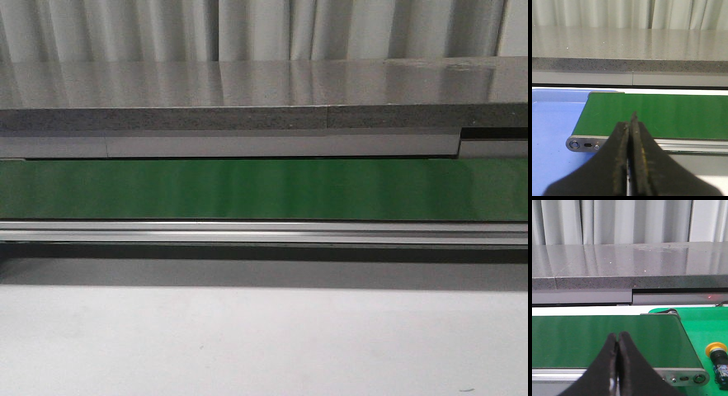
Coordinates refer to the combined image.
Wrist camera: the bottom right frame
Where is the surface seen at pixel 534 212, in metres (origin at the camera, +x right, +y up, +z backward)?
(-0.514, 0.463, -1.054)

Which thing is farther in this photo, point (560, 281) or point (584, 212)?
point (584, 212)

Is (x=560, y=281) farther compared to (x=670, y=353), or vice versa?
(x=560, y=281)

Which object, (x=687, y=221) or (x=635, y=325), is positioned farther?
(x=687, y=221)

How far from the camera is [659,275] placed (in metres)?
0.573

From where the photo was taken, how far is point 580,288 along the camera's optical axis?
580 mm

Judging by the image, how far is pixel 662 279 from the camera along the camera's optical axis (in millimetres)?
575

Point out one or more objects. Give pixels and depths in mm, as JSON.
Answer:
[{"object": "button", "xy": [722, 359], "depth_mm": 355}, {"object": "green conveyor belt", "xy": [581, 340], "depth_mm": 336}, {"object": "bright green tray", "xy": [725, 327], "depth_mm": 505}]

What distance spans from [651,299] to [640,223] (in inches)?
25.54

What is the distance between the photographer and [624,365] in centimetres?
8.1

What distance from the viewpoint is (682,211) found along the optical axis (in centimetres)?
109.3

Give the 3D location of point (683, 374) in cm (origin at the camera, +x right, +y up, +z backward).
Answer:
(7.1, -10.1, -27.6)

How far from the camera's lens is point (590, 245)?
1.088 m

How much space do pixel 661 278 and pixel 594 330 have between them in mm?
284

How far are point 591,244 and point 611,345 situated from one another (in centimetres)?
108.9

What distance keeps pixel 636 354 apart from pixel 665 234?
1139mm

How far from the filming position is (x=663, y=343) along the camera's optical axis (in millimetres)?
329

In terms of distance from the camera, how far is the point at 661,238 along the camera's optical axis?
113.6 centimetres
